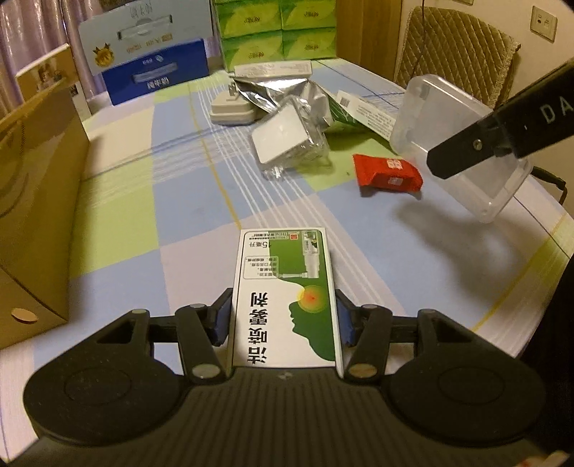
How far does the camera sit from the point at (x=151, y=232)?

21.9 cm

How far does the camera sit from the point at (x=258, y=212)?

22.9 cm

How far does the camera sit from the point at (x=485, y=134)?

8.7 cm

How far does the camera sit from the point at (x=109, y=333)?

7.1 cm

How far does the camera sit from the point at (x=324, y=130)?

26.7 cm

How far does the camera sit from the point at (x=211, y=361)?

6.4 cm

